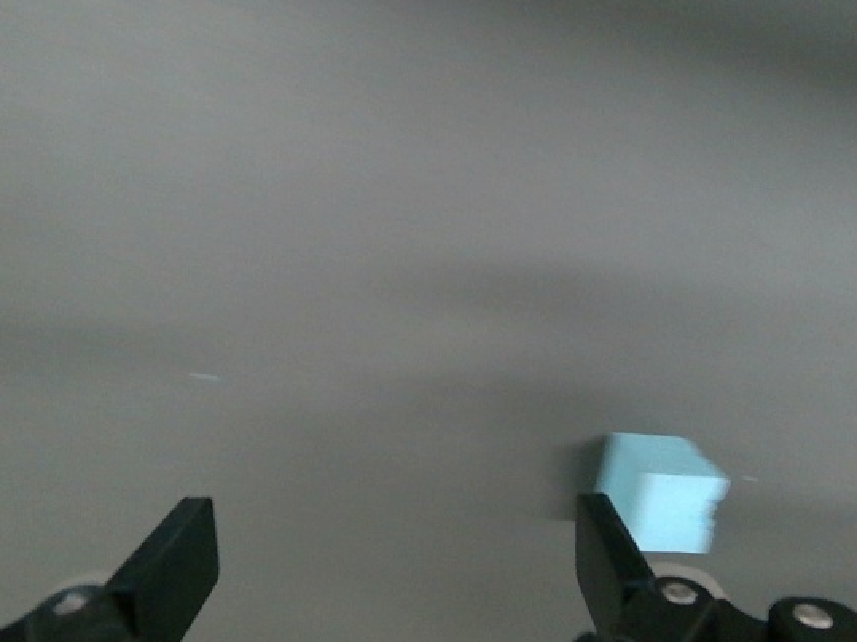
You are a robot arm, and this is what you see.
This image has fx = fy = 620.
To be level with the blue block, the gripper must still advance 9.9 in.
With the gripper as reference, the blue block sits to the right.
